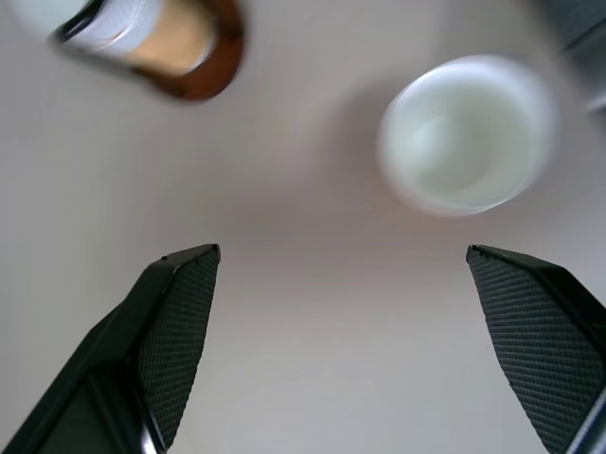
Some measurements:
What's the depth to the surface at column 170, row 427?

Estimated at 7.0 cm.

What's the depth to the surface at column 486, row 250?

Estimated at 9.8 cm.

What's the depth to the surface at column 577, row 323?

Estimated at 6.4 cm.

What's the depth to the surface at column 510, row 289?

Estimated at 8.5 cm.

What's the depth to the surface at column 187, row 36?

Estimated at 25.0 cm.

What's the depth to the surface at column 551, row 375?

Estimated at 7.1 cm.

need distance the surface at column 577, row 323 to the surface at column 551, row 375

Roughly 1.3 cm.

